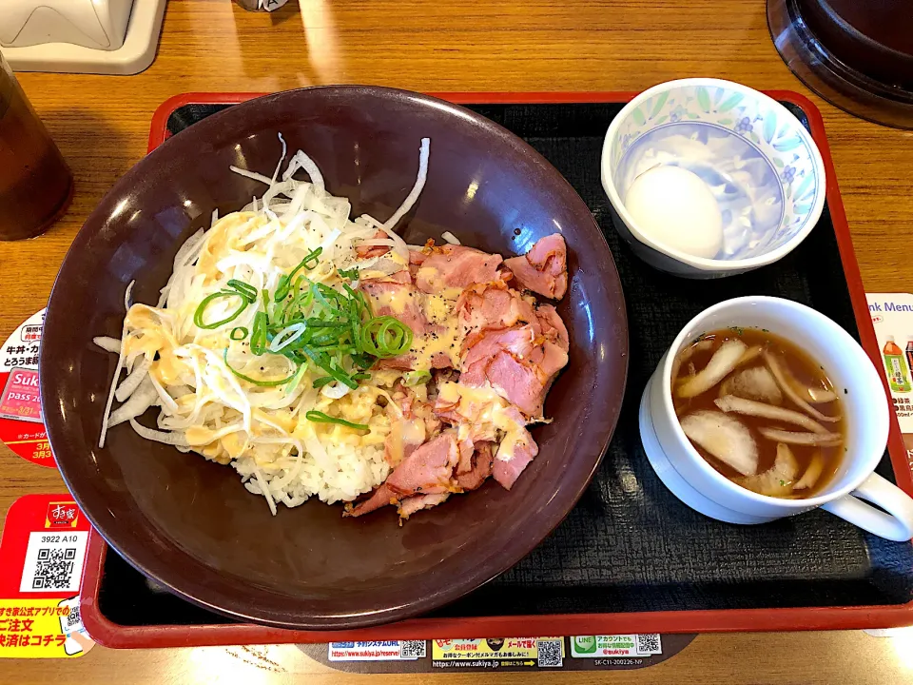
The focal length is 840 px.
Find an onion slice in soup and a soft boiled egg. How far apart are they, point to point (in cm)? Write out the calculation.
Onion slice in soup: at (767, 412), depth ≈ 36.6 cm
Soft boiled egg: at (676, 210), depth ≈ 40.2 cm
Offset across the image ≈ 9.8 cm
Depth offset = 40.2 - 36.6 = 3.6 cm
Straight-line distance = √(offset across the image² + depth offset²) = √(9.8² + 3.6²) = 10.4 cm
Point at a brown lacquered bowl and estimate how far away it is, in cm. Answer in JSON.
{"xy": [312, 538], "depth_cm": 34.5}
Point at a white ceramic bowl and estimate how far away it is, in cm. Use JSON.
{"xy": [729, 166], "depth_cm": 42.8}
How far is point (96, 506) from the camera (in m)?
0.310
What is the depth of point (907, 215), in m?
0.457
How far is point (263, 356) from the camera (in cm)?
35.9
